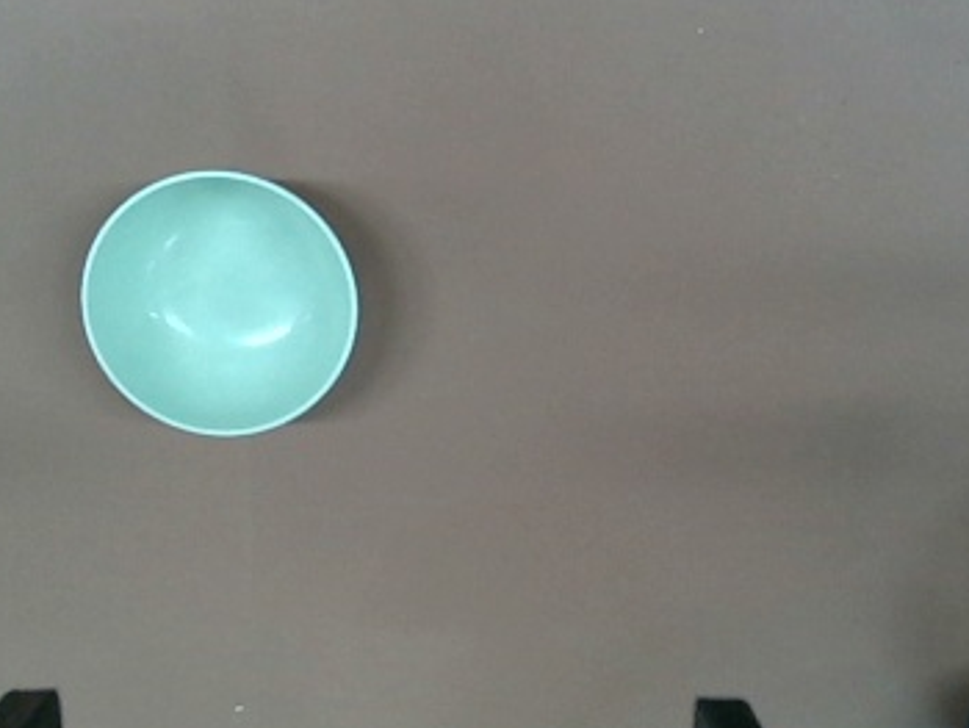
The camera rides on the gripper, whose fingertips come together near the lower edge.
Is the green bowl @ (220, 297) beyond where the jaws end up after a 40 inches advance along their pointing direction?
No.
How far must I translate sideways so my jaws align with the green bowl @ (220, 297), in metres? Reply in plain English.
The left/right gap between the gripper fingers and the green bowl @ (220, 297) measures 0.115 metres left.
